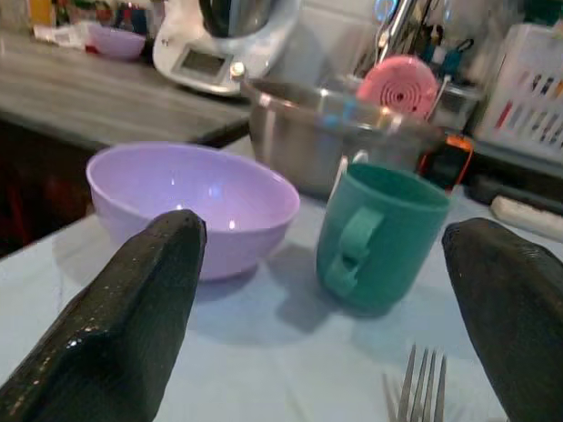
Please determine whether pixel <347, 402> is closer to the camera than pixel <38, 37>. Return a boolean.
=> true
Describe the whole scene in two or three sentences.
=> A purple bowl, a green mug and a fork are on a white surface, with a large metal bowl and other items behind them. A kitchen scale and another purple bowl sit on a counter in the background. Two dark gripper fingers reach in from the left and right sides.
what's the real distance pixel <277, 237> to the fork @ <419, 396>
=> 12.0 centimetres
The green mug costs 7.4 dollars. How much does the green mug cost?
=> 7.4 dollars
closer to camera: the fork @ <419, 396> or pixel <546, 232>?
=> the fork @ <419, 396>
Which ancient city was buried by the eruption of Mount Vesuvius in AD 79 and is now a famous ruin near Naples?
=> Pompeii was buried by the eruption of Mount Vesuvius in AD 79.
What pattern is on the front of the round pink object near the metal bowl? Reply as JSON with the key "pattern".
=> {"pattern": "small holes"}
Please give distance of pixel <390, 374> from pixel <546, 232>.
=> 42.6 centimetres
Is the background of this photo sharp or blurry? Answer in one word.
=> Blurry
